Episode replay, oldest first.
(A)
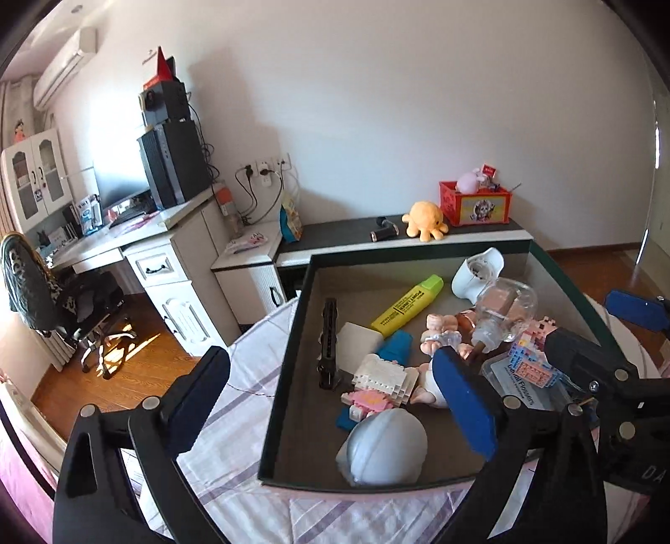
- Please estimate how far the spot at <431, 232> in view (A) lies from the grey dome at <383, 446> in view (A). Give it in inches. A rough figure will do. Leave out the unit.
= 40
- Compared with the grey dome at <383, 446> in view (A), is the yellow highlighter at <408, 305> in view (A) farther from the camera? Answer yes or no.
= Yes.
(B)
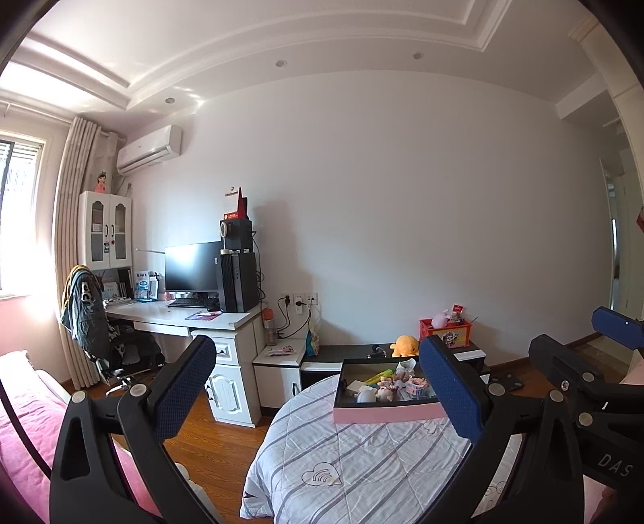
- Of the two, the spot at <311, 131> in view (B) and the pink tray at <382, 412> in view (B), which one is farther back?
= spot at <311, 131> in view (B)
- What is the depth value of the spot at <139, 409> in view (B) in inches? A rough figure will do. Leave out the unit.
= 2
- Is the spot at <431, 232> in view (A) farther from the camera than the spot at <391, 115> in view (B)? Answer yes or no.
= No.
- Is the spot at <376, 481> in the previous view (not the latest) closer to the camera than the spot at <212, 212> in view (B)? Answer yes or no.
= Yes.
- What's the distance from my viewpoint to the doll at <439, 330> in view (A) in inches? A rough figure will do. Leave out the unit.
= 7
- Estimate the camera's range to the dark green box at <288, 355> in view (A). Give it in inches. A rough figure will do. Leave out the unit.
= 7
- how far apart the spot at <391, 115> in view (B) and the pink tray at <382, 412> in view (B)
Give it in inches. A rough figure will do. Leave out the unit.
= 76
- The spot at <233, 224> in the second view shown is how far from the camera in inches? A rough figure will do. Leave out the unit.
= 59
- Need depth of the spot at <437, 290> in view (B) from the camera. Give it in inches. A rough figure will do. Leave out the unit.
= 64
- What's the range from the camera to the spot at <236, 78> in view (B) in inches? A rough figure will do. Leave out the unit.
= 62
